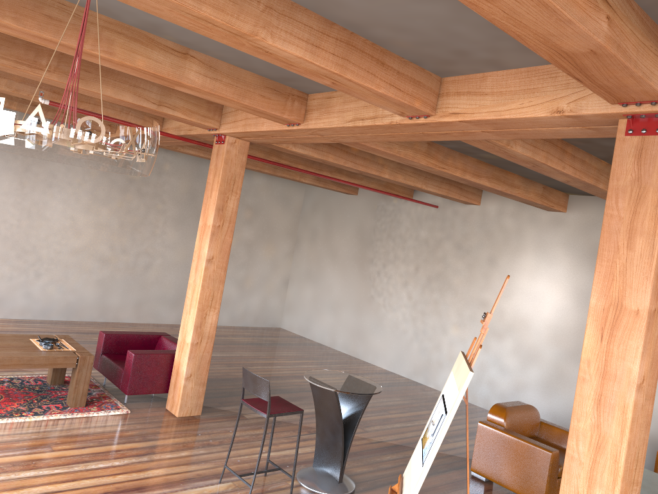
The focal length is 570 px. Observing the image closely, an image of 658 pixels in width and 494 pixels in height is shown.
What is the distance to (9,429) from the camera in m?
5.09

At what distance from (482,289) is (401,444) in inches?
134

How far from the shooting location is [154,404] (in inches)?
251

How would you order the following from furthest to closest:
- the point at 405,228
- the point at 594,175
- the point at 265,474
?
the point at 405,228
the point at 594,175
the point at 265,474

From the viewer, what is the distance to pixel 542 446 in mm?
5431

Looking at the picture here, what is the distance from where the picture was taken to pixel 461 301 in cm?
935

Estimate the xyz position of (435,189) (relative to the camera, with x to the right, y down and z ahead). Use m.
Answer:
(1.61, -0.47, 8.57)

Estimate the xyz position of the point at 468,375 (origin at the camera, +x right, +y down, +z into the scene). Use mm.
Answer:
(800, 884, 3258)

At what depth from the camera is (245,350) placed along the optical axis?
390 inches

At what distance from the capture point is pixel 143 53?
4.03 m

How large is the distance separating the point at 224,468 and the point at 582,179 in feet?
13.6

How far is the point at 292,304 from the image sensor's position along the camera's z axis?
12.6 metres

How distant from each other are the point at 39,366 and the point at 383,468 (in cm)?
354

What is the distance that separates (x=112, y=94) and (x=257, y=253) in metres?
7.13

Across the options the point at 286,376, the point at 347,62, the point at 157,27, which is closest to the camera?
the point at 347,62

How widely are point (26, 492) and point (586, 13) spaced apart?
4604 mm

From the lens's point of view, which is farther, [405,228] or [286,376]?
[405,228]

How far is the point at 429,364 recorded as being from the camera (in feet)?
31.6

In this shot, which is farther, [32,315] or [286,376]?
[32,315]

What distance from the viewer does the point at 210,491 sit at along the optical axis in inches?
180

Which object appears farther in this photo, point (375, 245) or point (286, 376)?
point (375, 245)

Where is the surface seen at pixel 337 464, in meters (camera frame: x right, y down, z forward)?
(0.07, 2.16, 5.03)

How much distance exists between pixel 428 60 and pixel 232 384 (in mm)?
5563
